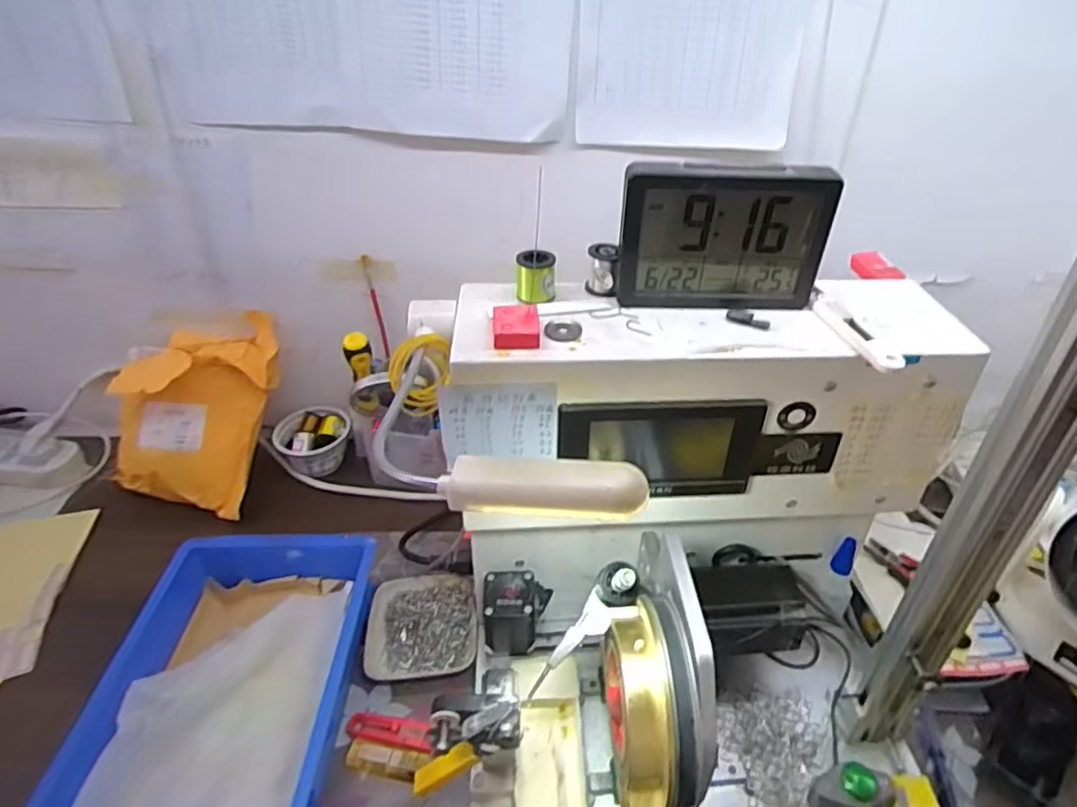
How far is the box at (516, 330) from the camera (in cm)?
40.0
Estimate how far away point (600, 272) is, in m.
0.435
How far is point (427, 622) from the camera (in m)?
0.575
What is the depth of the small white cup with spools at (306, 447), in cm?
74.7
